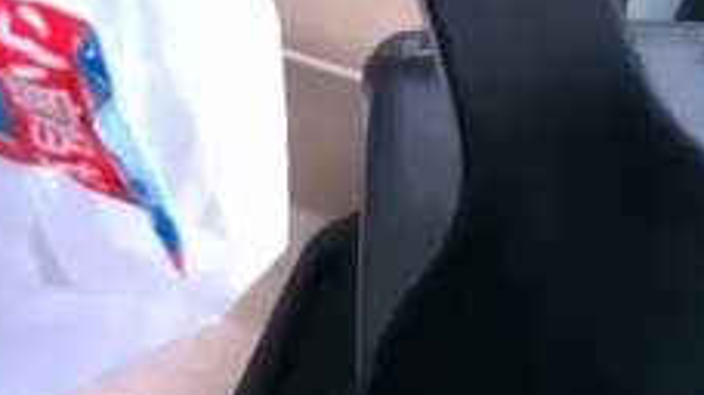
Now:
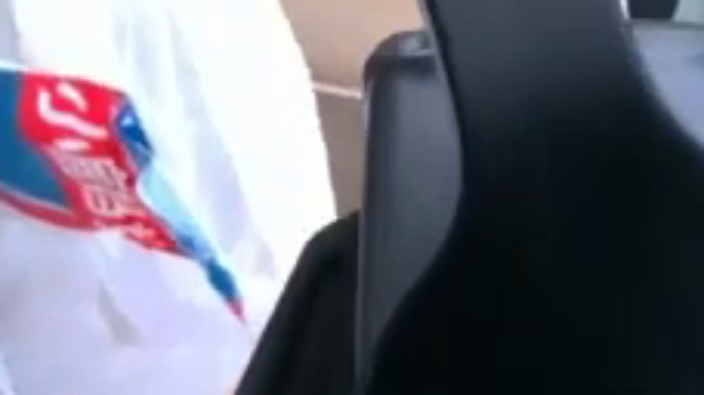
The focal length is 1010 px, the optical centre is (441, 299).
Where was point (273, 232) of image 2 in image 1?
[222, 187]
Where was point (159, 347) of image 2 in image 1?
[90, 293]
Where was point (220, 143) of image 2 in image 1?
[180, 89]
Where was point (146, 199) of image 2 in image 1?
[102, 136]
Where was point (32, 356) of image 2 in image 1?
out of view
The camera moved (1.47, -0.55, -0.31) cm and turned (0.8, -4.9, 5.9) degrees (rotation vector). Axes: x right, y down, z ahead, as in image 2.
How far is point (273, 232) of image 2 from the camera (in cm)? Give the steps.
Same point in image 1: (222, 187)
Lens distortion: small
Without the rotation = (222, 187) rotated by (-0.8, 4.9, -5.9) degrees = (302, 221)
Disparity in x = 302 - 273 = 29 px
Pixels from centre = 302 - 441 = -139 px
Depth = (focal length · move right - pixels from centre · move ahead) / disparity = (1010 · 1.47 - (-139) · (-0.31)) / 29 = (1484.7 - 43.09) / 29 = 1441.61 / 29 = 49.7 cm
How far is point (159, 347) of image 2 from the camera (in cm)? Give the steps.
Same point in image 1: (90, 293)
Lens distortion: small
Without the rotation = (90, 293) rotated by (-0.8, 4.9, -5.9) degrees = (186, 338)
Disparity in x = 186 - 159 = 27 px
Pixels from centre = 186 - 441 = -255 px
Depth = (focal length · move right - pixels from centre · move ahead) / disparity = (1010 · 1.47 - (-255) · (-0.31)) / 27 = (1484.7 - 79.05) / 27 = 1405.65 / 27 = 52.1 cm
